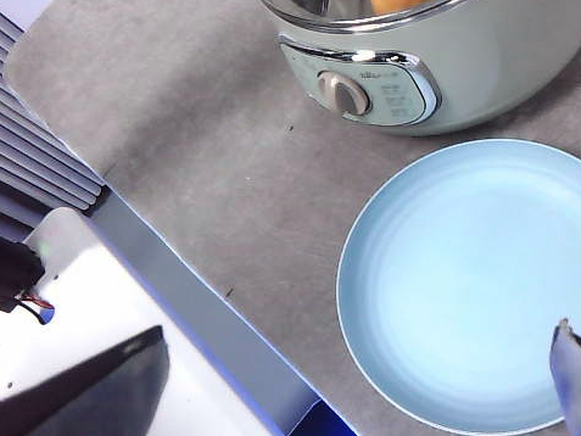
> Is the steamer at pixel (450, 54) inside 20 cm of the manipulator's finger tips? Return a boolean.
false
> For alignment with the plate at pixel (492, 285), what lateral step should the arm take? In centimetres, please.
right by 9.0 cm
> Give the depth of the plate at pixel (492, 285) relative to the camera. In centimetres, please.
around 37.4 cm
